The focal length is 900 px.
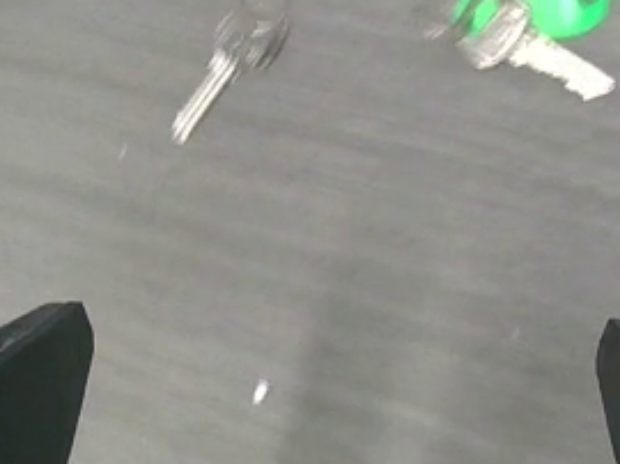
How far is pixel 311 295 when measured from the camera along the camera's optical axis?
0.284 meters

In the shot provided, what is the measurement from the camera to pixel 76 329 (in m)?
0.154

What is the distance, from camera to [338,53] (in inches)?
11.75

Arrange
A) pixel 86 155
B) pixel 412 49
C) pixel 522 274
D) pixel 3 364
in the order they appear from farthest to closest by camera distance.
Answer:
pixel 86 155 → pixel 412 49 → pixel 522 274 → pixel 3 364

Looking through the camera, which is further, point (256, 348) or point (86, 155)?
point (86, 155)

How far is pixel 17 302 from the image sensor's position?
308 millimetres

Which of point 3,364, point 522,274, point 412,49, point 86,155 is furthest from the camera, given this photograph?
point 86,155

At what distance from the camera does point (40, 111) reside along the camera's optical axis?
0.321 metres

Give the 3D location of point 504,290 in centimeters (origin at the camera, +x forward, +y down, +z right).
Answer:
(27.0, 1.8, 5.9)

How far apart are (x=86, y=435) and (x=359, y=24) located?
16.1cm

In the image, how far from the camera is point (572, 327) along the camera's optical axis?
0.862ft

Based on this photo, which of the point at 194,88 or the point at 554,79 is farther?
the point at 194,88

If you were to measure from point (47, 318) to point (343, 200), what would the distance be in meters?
0.157

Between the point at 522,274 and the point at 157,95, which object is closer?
the point at 522,274

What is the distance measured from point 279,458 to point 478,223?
0.309 ft

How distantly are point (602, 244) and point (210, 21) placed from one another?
0.151 meters

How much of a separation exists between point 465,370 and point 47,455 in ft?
0.518

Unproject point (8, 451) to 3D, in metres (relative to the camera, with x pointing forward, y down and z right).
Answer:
(0.121, 0.029, -0.040)

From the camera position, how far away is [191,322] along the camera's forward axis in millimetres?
291

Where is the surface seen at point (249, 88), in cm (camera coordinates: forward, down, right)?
(30.3, -4.8, -2.0)

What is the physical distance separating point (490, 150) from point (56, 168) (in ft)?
0.486

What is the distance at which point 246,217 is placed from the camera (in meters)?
0.294

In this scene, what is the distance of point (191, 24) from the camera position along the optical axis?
0.314 m
